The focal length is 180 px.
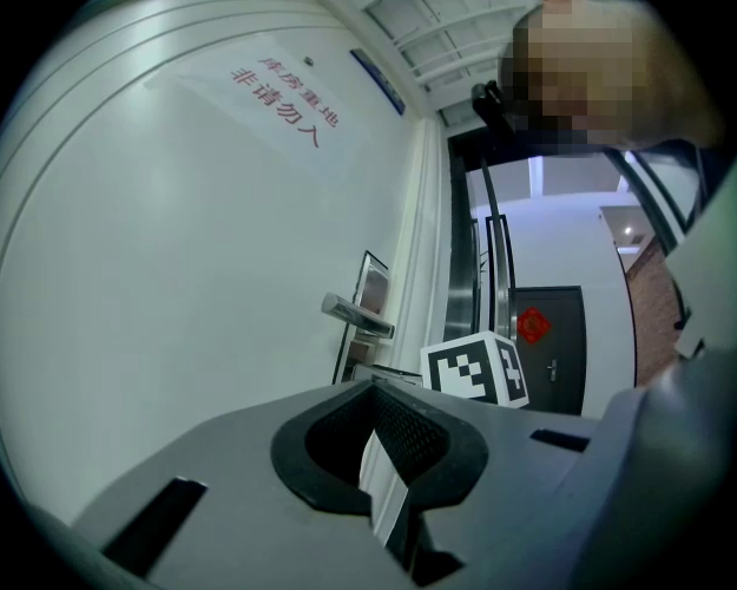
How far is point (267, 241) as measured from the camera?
6.93 inches

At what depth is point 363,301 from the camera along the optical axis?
285 mm

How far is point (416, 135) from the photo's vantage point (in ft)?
1.754

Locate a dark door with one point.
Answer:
(552, 348)

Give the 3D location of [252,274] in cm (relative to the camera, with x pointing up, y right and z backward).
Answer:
(2.2, -12.0, -16.6)

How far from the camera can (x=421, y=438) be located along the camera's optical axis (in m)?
0.065

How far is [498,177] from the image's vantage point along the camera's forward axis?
8.302 ft

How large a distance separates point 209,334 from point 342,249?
201mm

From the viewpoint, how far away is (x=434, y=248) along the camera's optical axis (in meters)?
0.417

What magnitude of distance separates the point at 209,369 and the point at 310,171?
27.0cm

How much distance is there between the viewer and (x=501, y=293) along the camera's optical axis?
48.3 centimetres

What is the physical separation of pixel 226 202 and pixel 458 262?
645mm

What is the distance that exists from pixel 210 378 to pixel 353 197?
315mm

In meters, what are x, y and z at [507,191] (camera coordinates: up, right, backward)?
(2.027, 2.722, -2.681)

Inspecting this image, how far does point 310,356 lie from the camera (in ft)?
0.713

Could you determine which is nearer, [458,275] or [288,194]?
[288,194]

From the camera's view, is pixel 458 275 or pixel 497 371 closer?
pixel 497 371

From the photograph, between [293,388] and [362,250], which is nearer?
[293,388]
